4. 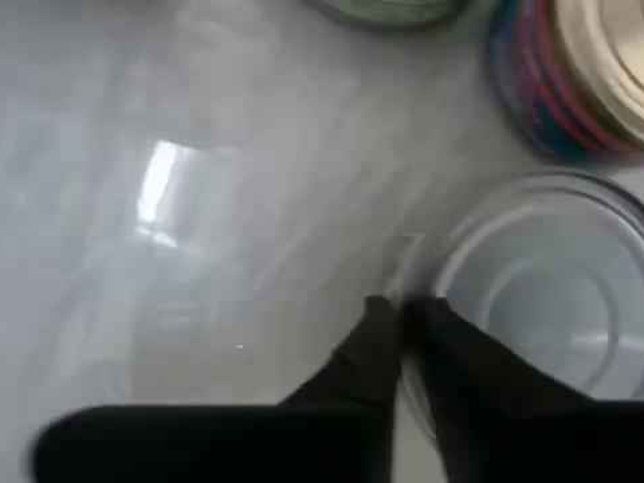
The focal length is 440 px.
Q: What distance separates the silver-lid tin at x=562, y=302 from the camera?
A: Seen from the camera, the silver-lid tin at x=562, y=302 lies at a depth of 0.110 meters.
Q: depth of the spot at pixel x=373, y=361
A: The z-distance from the camera to the spot at pixel x=373, y=361 is 0.071 meters.
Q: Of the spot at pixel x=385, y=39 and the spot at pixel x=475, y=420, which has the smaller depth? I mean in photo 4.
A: Of the spot at pixel x=385, y=39 and the spot at pixel x=475, y=420, the lower depth value goes to the spot at pixel x=475, y=420.
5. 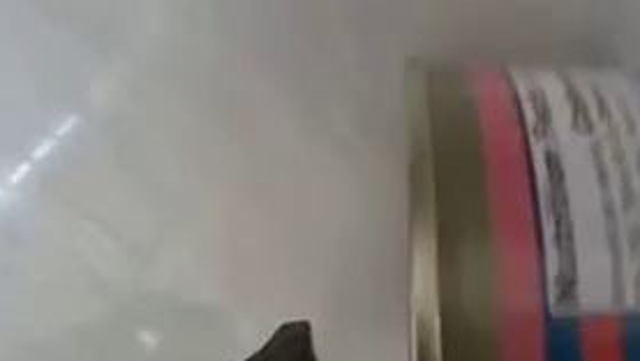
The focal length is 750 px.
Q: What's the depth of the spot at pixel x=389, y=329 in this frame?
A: The estimated depth of the spot at pixel x=389, y=329 from the camera is 0.156 meters.
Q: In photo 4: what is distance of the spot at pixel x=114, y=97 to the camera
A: From the look of it, the spot at pixel x=114, y=97 is 0.129 meters from the camera.
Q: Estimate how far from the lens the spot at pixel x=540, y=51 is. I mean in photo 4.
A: The spot at pixel x=540, y=51 sits 0.106 meters from the camera.
